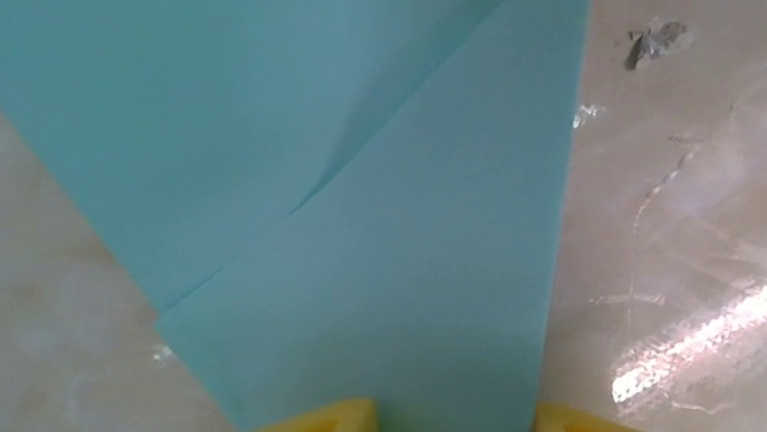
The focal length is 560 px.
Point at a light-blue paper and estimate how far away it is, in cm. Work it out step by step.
Pixel: (311, 139)
Edges: (59, 178), (555, 244)
Apparent size = √((555 - 59)² + (244 - 178)²) = 500 px
True size ≈ 8.6 cm
Distance from the camera = focal length · true size / apparent size = 560 · 8.6 / 500 = 9.6 cm
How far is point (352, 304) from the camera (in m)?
0.10
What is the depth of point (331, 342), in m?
0.10
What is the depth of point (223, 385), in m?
0.10
